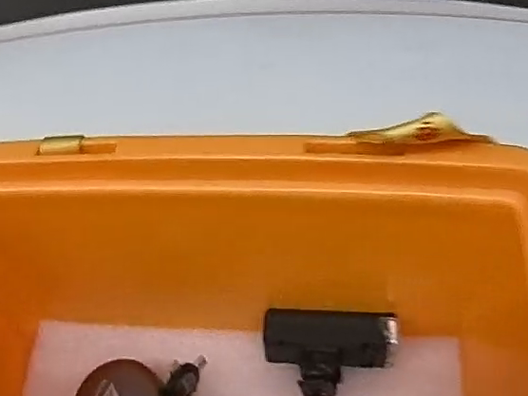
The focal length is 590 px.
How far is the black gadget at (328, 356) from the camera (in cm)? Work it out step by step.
True size ~ 6.7 cm
Opposite edges: (264, 354), (390, 359)
Size in the image = sqrt((390 - 264)**2 + (359 - 354)**2) = 126 px
Distance from the camera = focal length * true size / size in the image = 590 * 6.7 / 126 = 31.4 cm
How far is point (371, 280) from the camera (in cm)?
28.3
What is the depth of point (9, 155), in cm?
24.7
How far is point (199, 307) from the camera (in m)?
0.32
